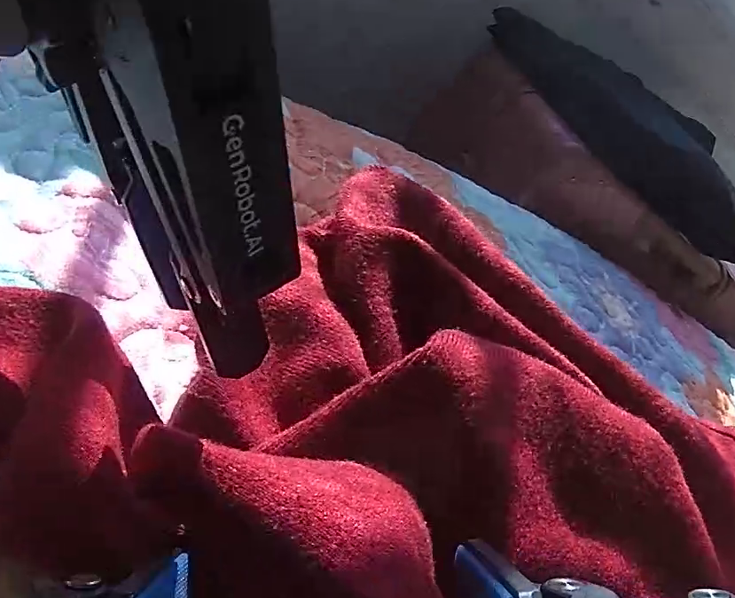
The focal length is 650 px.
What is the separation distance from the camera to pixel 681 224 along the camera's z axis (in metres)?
0.613

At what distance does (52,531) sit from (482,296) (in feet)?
0.602

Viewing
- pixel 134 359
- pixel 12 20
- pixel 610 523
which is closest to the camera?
pixel 12 20

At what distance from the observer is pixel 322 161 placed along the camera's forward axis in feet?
1.291

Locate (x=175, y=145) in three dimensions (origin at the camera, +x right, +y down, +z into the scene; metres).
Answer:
(-0.032, -0.027, 0.107)

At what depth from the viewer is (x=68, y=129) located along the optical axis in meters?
0.288

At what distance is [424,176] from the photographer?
1.478ft

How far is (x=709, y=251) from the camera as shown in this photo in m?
0.631

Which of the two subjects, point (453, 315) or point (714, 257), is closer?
point (453, 315)

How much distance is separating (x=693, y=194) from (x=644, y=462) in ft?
1.539

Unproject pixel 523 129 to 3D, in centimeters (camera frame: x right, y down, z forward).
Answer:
(14.5, -16.1, 59.6)

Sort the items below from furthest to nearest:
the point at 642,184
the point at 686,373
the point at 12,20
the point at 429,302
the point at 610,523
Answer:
the point at 642,184 → the point at 686,373 → the point at 429,302 → the point at 610,523 → the point at 12,20

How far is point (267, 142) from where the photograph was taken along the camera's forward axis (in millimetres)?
112

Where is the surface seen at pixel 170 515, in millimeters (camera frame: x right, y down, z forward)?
(-40, 43, 124)

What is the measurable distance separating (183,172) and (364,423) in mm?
105

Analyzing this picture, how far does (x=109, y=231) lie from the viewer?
0.262 metres

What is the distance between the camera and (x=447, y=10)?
0.742 meters

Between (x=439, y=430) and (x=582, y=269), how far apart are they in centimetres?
35.0

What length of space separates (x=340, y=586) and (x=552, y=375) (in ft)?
0.385

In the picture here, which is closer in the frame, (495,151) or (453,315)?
(453,315)

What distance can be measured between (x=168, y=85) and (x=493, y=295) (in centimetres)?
21.2

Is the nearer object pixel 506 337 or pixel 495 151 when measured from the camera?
pixel 506 337

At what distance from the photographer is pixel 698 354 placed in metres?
0.556
